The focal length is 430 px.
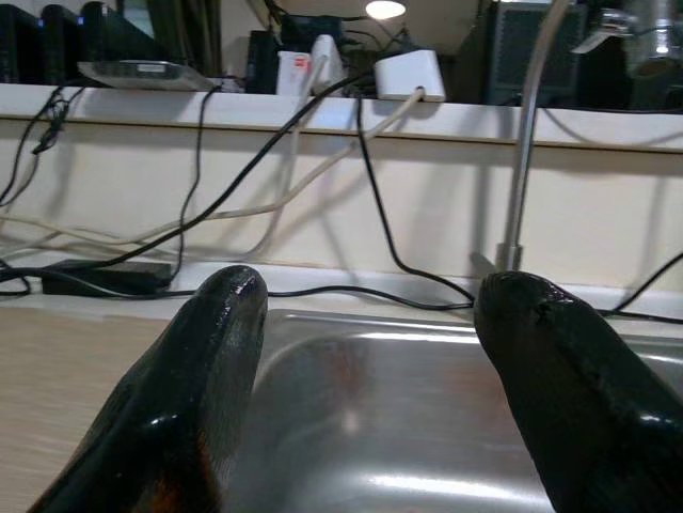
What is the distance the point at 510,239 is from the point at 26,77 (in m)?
0.65

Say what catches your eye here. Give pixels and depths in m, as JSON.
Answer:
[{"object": "basin", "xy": [374, 429], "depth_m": 0.433}, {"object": "faucet", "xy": [523, 140], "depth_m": 0.434}]

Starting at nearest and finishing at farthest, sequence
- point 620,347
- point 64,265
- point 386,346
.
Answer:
point 620,347, point 386,346, point 64,265

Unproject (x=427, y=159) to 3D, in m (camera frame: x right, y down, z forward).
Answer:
(0.105, -0.109, 0.510)

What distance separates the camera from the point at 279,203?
0.46 m

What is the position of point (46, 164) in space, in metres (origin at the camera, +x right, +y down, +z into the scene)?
(-0.375, -0.110, 0.540)

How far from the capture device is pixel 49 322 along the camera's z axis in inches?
15.92

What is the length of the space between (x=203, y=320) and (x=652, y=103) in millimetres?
611

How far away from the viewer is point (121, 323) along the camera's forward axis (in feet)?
1.36

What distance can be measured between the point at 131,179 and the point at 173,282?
0.14 meters

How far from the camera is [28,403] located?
264 mm

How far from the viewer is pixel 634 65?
0.26 metres

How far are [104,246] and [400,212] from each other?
37.6 cm

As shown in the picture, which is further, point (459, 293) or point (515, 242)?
point (459, 293)

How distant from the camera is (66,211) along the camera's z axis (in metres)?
0.55

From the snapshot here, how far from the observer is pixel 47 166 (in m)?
0.54

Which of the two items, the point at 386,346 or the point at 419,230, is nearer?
the point at 386,346

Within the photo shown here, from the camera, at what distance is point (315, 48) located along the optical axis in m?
0.49
